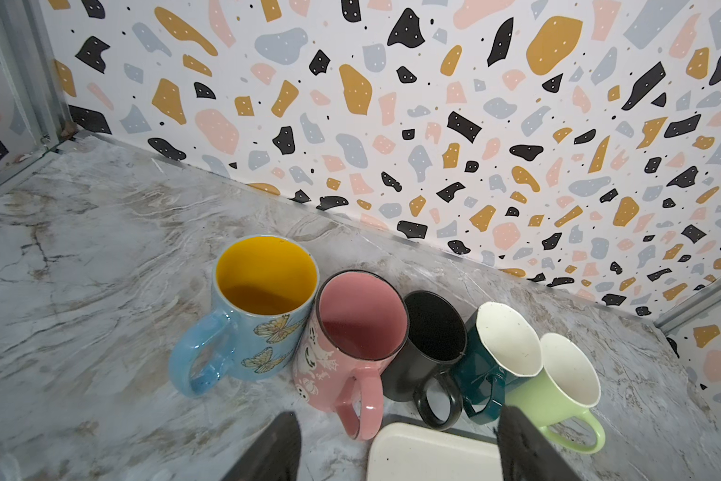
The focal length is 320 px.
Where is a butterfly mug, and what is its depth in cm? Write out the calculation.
Location: (266, 271)
Edges: (212, 304), (296, 346)
Apparent size = √((296 - 212)² + (346 - 304)²) = 94 px
Real size ≈ 8.3 cm
Distance from the camera = focal length · real size / apparent size = 320 · 8.3 / 94 = 28.3 cm
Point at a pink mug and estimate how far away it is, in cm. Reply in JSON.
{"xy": [357, 330], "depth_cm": 35.1}
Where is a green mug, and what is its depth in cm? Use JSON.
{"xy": [549, 395], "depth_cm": 34.6}
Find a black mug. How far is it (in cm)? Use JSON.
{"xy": [432, 361], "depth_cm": 30.5}
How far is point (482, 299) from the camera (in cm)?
54.3
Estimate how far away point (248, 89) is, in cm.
42.3
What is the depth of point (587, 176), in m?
0.52
